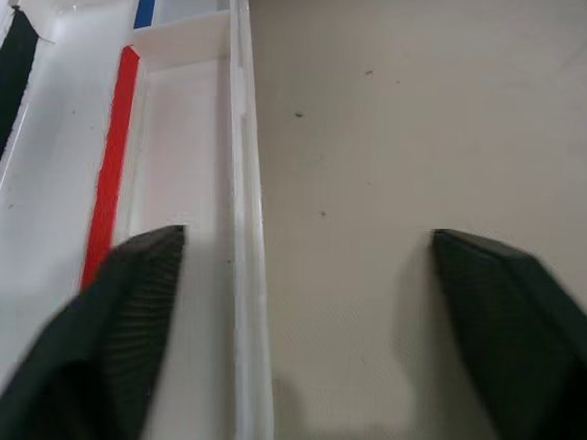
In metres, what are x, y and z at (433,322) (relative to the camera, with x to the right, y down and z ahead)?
(0.031, 0.023, 0.092)

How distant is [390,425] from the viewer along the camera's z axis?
0.274 feet

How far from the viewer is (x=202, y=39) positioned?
0.427ft

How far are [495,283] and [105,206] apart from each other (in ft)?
0.306

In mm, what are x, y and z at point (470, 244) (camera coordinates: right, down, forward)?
(35, 5, 82)

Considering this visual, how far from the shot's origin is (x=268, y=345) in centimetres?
9.0

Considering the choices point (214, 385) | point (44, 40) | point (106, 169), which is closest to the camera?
point (214, 385)

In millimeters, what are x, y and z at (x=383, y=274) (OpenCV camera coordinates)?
(21, 13, 99)

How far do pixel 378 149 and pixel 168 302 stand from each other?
6.8 centimetres

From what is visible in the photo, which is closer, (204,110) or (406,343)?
(406,343)

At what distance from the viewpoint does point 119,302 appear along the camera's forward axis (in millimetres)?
63

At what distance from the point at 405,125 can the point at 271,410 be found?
8.3cm

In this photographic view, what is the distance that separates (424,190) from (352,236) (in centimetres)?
2.3

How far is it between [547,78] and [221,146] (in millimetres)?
98

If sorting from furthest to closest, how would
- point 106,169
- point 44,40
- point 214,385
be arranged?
point 44,40 → point 106,169 → point 214,385

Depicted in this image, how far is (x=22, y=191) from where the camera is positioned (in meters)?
0.121

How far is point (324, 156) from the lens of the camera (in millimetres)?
114

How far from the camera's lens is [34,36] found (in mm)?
149

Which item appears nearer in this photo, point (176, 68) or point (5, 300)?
point (5, 300)

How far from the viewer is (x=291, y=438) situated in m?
0.083

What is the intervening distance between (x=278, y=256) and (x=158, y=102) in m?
0.068

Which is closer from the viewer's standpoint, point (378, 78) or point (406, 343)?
point (406, 343)

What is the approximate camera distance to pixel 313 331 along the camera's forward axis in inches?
3.66
